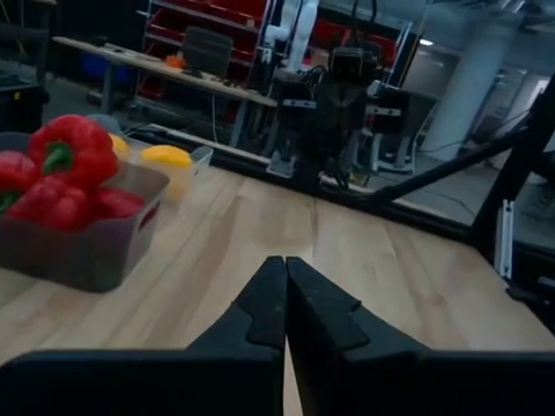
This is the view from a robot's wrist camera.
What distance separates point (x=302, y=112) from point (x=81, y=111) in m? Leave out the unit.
3.21
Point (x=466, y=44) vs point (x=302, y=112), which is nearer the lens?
point (x=302, y=112)
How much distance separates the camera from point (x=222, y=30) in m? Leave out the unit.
3.39
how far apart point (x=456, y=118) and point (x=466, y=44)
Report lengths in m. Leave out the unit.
0.78
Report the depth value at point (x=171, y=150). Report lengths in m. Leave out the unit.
0.52
